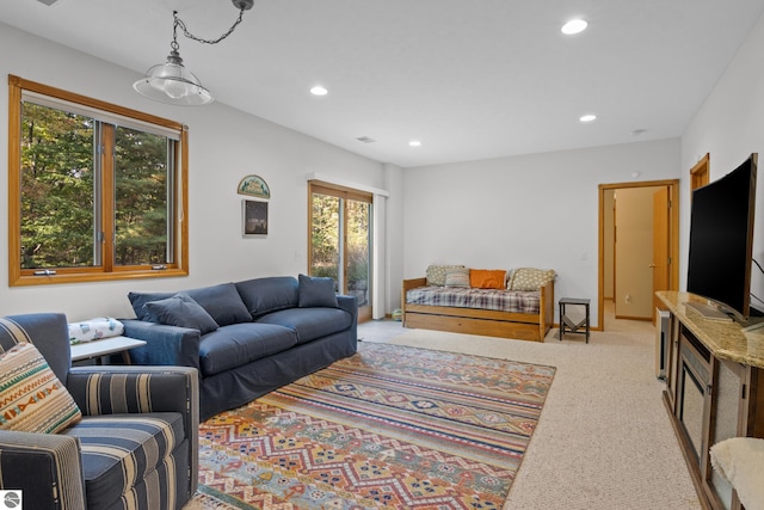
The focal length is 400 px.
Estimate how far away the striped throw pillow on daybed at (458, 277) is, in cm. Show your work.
Edges: (445, 277), (469, 277)
Actual size ≈ 37.0 cm
Size in pixels = 469 - 445 = 24 px
Distance from the camera = focal length * actual size / size in pixels = 400 * 37.0 / 24 = 616.7 cm
